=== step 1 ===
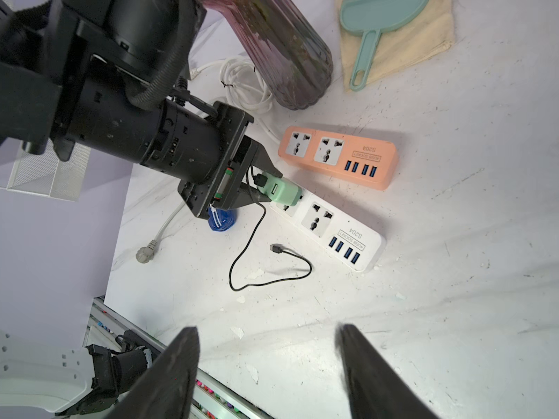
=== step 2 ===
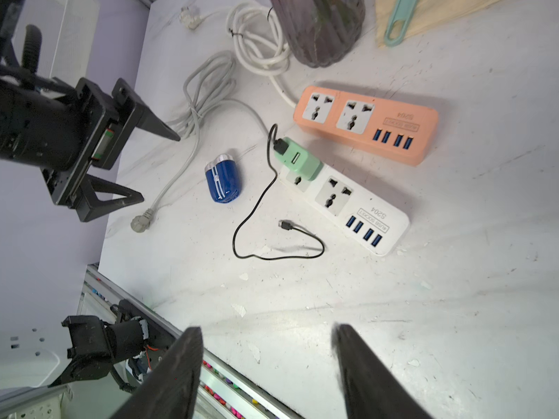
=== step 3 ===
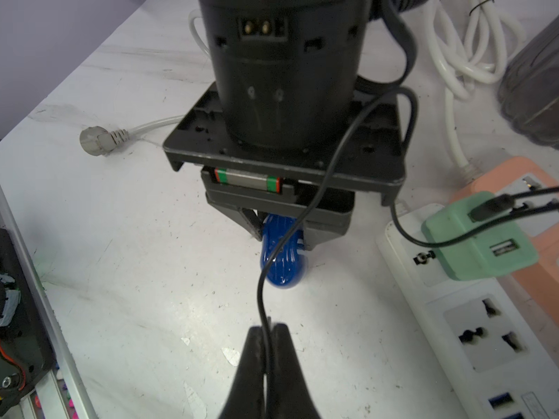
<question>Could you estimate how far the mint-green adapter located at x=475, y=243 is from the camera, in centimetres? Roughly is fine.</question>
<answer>about 13 centimeters</answer>
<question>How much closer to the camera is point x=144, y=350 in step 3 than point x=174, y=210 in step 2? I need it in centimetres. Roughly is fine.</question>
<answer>25 centimeters</answer>
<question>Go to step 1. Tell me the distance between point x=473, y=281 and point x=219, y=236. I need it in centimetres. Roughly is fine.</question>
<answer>about 37 centimeters</answer>
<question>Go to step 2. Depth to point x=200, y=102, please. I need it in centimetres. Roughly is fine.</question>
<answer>about 44 centimeters</answer>
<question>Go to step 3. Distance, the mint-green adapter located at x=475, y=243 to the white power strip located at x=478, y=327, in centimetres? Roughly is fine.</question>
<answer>about 6 centimeters</answer>
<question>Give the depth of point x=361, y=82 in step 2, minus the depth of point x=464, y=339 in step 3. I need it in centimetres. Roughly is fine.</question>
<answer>15 centimeters</answer>
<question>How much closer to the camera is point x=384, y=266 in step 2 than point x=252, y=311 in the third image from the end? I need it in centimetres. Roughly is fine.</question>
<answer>10 centimeters</answer>
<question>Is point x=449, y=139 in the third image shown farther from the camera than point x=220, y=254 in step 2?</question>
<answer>no</answer>
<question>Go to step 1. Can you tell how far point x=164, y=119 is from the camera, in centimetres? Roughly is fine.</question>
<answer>about 19 centimeters</answer>
